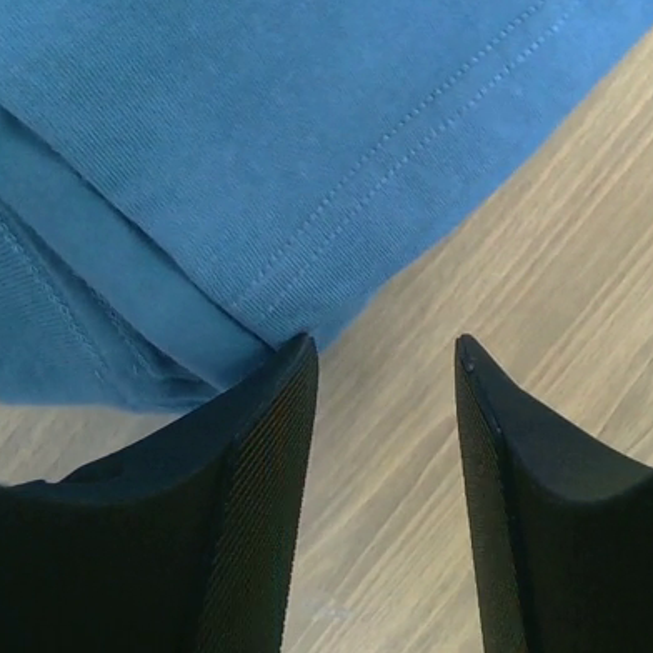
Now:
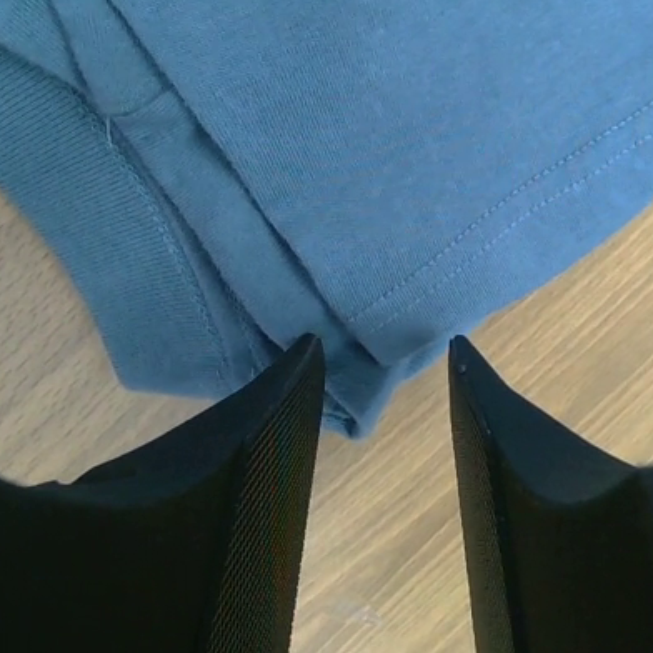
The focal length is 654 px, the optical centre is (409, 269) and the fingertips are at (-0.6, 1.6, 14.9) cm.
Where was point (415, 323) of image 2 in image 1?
[308, 298]
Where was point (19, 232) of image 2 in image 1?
out of view
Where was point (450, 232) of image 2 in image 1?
[320, 190]
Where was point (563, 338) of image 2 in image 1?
[488, 294]
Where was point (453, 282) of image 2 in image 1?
[336, 244]
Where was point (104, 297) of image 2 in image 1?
out of view
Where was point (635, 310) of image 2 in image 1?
[562, 254]
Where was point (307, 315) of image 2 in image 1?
[180, 303]
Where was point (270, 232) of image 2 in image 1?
[117, 217]
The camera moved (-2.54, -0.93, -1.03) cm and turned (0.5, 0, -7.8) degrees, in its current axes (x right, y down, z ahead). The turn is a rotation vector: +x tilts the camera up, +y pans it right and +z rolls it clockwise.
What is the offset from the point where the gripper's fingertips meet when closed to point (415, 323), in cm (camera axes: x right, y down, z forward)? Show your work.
In image 1: (308, 298)
Lens distortion: small
Without the rotation = (308, 298) rotated by (-0.5, 0, 7.8) degrees = (305, 290)
Shift in x = 305 − 415 = -110 px
Pixels from centre = 305 − 409 = -104 px
Depth = (focal length × move right − pixels from centre × move ahead) ÷ shift = (654 × (-2.54) − (-104) × (-1.03)) ÷ (-110) = (-1661.16 − 107.12) ÷ (-110) = -1768.28 ÷ (-110) = 16.1 cm
Right of the camera = (x − centre x) × depth ÷ focal length = (415 − 409) × 16.1 ÷ 654 = 0.1 cm
Down from the camera = (y − centre y) × depth ÷ focal length = (323 − 269) × 16.1 ÷ 654 = 1.3 cm
From the fingertips = (right, down, depth) − fingertips = (0.1, 1.3, 16.1) − (-0.6, 1.6, 14.9) = (0.7, -0.3, 1.2) cm
If I closed now, would that point be between the fingertips? maybe
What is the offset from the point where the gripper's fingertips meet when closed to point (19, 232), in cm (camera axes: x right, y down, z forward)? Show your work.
In image 1: out of view, so can't triangulate
Depth ≈ 13.0 cm
Right of the camera = (x − centre x) × depth ÷ focal length = (19 − 409) × 13.0 ÷ 654 = -7.8 cm
Down from the camera = (y − centre y) × depth ÷ focal length = (232 − 269) × 13.0 ÷ 654 = -0.7 cm
From the fingertips = (right, down, depth) − fingertips = (-7.8, -0.7, 13.0) − (-0.6, 1.6, 14.9) = (-7.2, -2.3, -1.9) cm
If I closed now, would that point be between the fingertips? no
